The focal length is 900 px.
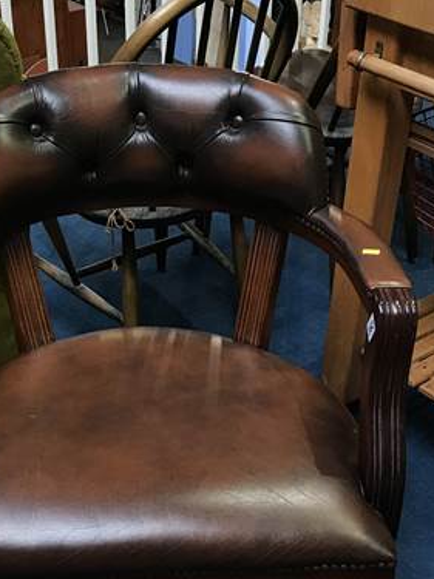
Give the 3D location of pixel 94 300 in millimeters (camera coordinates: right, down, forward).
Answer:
(-291, 26, 2138)

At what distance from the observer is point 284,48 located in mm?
1899

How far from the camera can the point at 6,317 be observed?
162cm

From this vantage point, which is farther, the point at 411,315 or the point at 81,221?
the point at 81,221

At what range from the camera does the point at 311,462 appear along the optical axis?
1.14m

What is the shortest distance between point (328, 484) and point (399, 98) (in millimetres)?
725

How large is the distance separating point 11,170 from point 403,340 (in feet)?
1.92

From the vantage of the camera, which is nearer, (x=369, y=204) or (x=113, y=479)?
(x=113, y=479)

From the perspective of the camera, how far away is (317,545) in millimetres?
1053

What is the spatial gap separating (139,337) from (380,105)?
0.57m

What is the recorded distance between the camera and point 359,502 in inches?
43.5

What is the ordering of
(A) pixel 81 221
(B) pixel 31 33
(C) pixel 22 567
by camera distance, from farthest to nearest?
(B) pixel 31 33 → (A) pixel 81 221 → (C) pixel 22 567

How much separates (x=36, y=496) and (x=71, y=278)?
109cm

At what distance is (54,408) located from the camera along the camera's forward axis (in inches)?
47.9

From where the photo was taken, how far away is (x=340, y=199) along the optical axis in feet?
8.06

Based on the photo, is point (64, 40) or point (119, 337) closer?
point (119, 337)

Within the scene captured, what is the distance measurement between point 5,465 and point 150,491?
7.5 inches

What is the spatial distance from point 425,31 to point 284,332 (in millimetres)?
947

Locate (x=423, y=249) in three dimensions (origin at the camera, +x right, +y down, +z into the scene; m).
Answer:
(0.57, -0.11, 2.58)

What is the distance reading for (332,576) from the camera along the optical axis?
107cm

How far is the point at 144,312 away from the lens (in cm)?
226

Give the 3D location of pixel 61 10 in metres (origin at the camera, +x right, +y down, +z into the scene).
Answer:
(-0.88, -1.57, 5.16)

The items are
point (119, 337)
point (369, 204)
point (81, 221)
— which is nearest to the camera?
point (119, 337)
